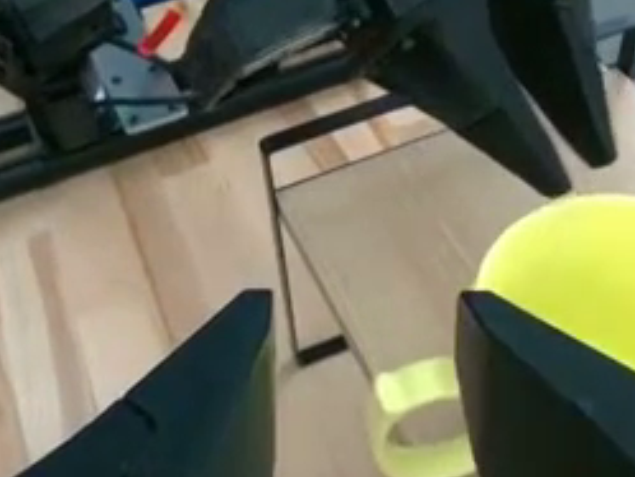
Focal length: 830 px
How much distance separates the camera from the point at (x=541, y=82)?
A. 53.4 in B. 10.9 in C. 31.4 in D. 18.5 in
B
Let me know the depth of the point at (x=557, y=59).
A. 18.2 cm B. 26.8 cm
B
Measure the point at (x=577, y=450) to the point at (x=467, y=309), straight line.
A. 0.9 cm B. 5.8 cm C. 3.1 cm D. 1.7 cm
C
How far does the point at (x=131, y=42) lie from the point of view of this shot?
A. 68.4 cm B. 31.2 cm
A
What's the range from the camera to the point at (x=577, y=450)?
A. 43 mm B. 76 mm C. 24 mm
B
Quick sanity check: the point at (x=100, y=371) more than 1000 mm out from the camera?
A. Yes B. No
B
